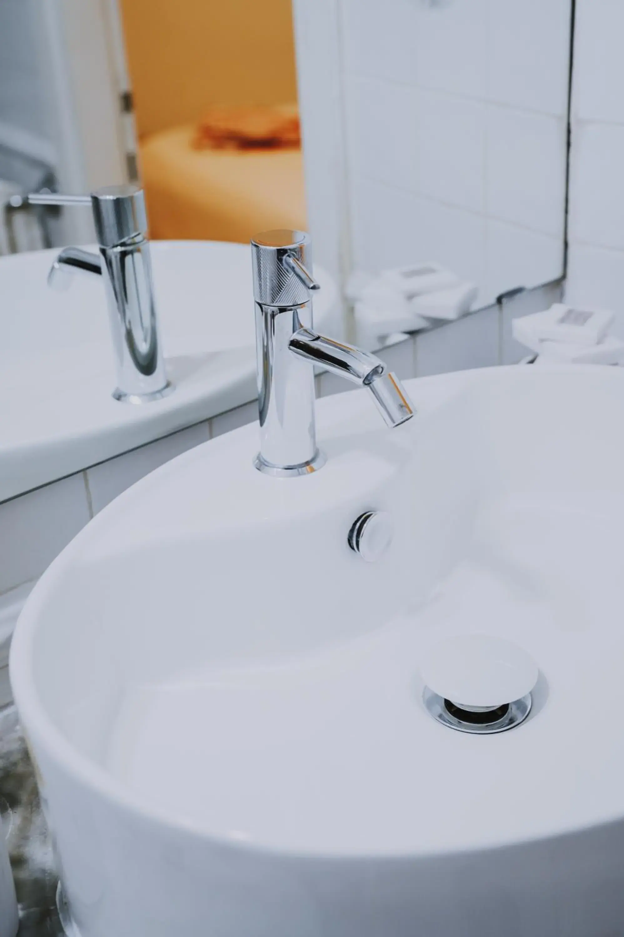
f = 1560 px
Does the chrome drain stopper have a width larger than 5 centimetres? (yes/no) Yes
